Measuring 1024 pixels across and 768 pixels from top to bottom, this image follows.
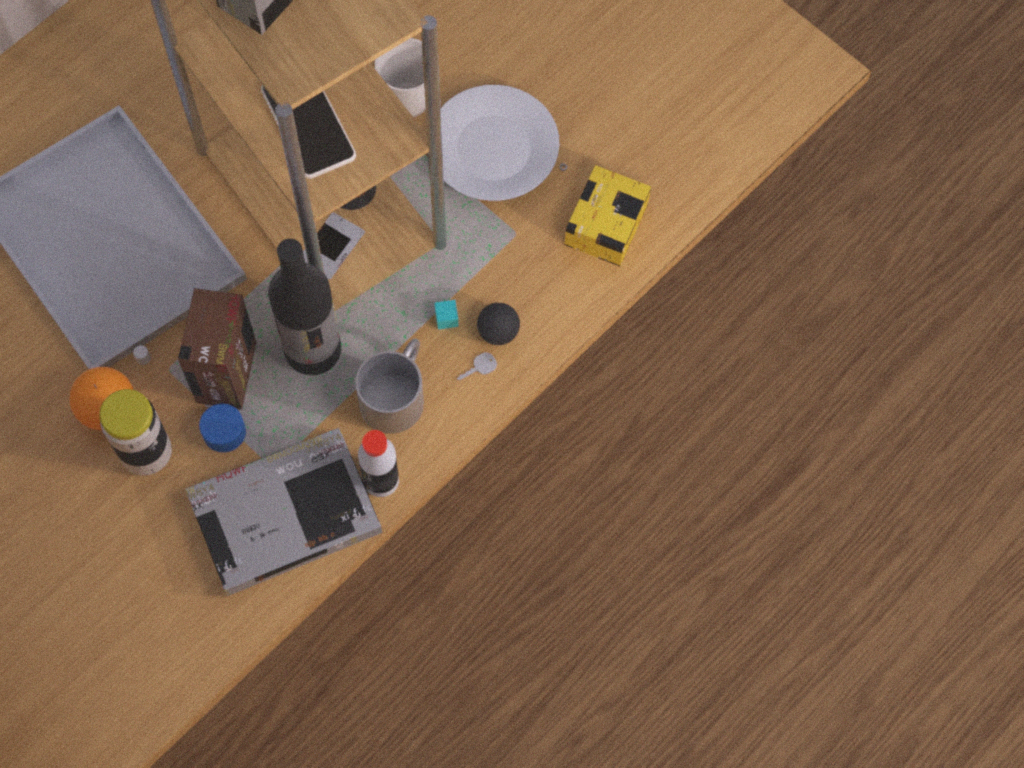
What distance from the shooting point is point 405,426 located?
2310mm

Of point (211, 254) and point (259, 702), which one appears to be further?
point (259, 702)

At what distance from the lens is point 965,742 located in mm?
3078

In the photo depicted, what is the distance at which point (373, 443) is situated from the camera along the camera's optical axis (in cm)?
216.0

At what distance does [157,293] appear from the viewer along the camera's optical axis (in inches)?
93.92

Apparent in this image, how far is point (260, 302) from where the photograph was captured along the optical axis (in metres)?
2.386

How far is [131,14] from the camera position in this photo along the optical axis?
8.354ft

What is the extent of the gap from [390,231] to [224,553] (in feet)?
1.631

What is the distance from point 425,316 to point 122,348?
399 millimetres

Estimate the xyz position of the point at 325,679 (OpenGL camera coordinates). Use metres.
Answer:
(-0.323, -0.513, -3.101)

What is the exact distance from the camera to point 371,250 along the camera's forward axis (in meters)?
2.406

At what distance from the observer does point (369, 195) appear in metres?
2.409

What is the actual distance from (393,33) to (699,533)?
152.0 cm

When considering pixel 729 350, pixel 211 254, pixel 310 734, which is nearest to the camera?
pixel 211 254

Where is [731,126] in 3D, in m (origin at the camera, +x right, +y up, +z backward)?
(0.306, 0.359, -2.494)

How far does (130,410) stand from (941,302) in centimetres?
176.6

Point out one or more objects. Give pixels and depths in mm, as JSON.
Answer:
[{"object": "tray", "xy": [109, 239], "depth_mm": 2414}, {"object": "jar", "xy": [135, 432], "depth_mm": 2163}]

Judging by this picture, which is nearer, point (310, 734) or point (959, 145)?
point (310, 734)
